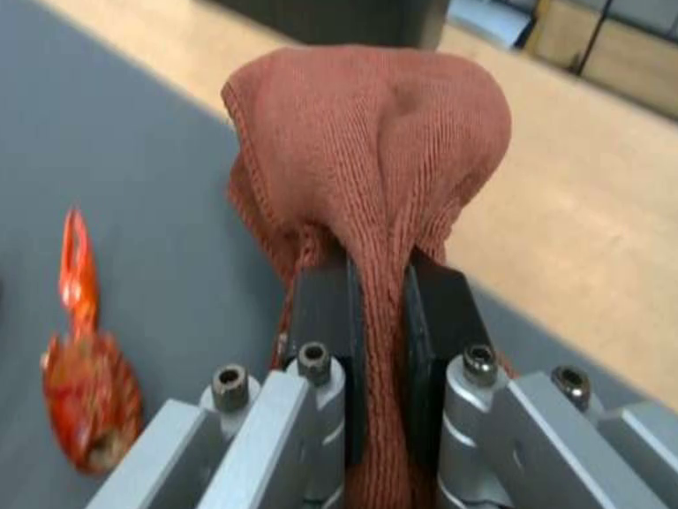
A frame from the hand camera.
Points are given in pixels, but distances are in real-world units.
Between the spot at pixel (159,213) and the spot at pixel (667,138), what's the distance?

40.8 centimetres

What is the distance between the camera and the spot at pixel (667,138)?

36.8 centimetres

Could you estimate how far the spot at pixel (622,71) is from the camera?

205.5 centimetres

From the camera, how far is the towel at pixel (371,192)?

12.1 centimetres

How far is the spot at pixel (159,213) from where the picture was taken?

23.7 centimetres

